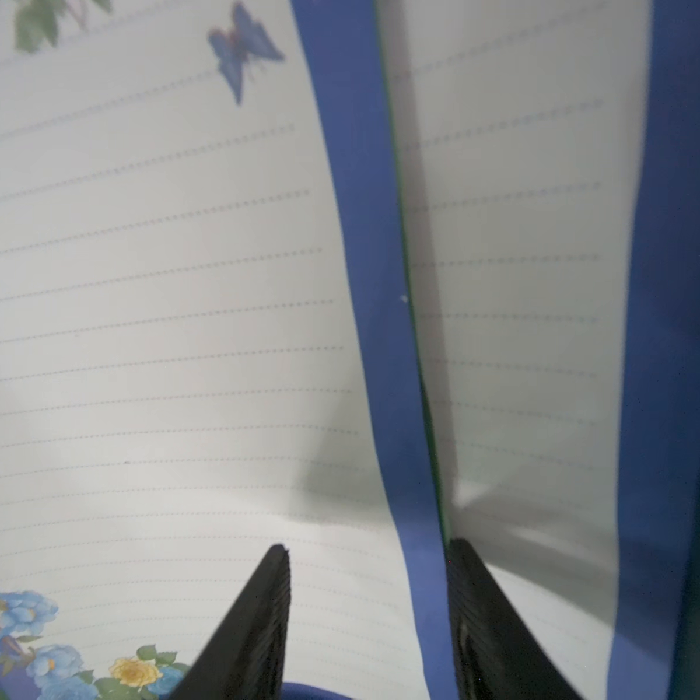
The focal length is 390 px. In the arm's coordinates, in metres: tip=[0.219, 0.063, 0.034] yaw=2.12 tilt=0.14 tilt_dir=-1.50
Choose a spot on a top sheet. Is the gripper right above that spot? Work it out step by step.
Top sheet: at (82, 304)
Spot straight below the gripper: (370, 533)
Offset right in the image ~ -0.065 m
Offset up in the image ~ 0.056 m
Image right, in the arm's axes = (cos(yaw), sin(yaw)) = (cos(2.12), sin(2.12)) = (-0.522, 0.853)
Image up, in the arm's axes = (-sin(yaw), cos(yaw)) = (-0.853, -0.522)
Move = offset right * image right + offset up * image up = -0.065 * (-0.522, 0.853) + 0.056 * (-0.853, -0.522) = (-0.014, -0.085) m
Goal = tip + move = (0.219, 0.063) + (-0.014, -0.085) = (0.205, -0.022) m
Length of the move = sqrt((-0.014)**2 + (-0.085)**2) = 0.086 m
Lined up (within 0.02 m)? 0.086 >= 0.02, so no
